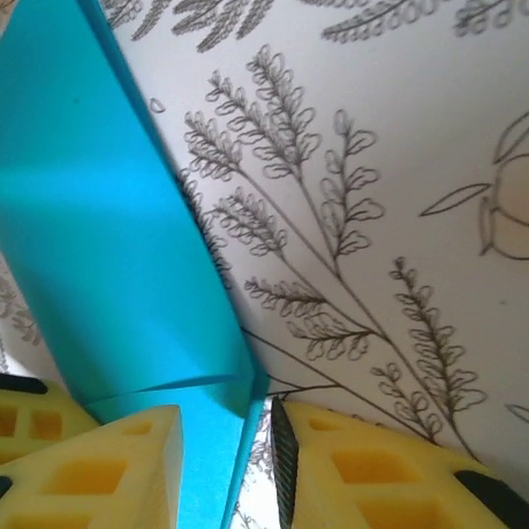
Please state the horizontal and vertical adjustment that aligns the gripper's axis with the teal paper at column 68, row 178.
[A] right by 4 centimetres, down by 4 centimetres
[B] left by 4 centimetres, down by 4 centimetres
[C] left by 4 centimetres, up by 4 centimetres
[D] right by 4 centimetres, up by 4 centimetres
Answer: C
